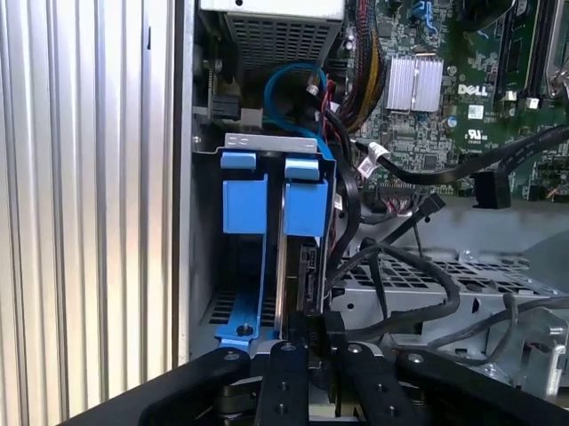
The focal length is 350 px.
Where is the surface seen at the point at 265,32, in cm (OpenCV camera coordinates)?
(-0.9, -8.9, 16.7)

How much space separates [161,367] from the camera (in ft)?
1.135

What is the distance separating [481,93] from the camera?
0.982ft

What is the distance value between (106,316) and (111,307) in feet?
0.035

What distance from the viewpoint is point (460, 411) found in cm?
9.0

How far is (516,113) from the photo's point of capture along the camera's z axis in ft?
0.979

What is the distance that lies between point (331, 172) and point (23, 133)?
29.2 cm

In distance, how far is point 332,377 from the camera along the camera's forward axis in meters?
0.122

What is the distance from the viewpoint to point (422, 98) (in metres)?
0.292

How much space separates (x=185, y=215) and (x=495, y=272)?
268mm

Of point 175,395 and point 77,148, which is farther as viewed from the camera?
point 77,148

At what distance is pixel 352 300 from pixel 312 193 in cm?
10.3

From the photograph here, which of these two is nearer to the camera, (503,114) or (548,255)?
(548,255)

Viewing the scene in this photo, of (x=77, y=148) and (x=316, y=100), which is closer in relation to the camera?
(x=316, y=100)

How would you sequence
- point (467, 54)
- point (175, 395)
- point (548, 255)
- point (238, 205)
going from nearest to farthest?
point (175, 395) < point (238, 205) < point (548, 255) < point (467, 54)

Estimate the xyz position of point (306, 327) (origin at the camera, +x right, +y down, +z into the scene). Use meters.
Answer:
(0.009, 0.045, 0.141)

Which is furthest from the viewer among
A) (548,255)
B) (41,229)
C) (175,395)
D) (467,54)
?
(41,229)

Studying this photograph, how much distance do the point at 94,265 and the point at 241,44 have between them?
0.823 ft

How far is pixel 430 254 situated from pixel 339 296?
0.451ft

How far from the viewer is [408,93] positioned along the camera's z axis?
0.291m

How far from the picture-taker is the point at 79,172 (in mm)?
315

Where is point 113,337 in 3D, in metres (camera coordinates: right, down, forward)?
(-0.167, 0.117, 0.338)

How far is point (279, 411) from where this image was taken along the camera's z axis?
7.9 cm
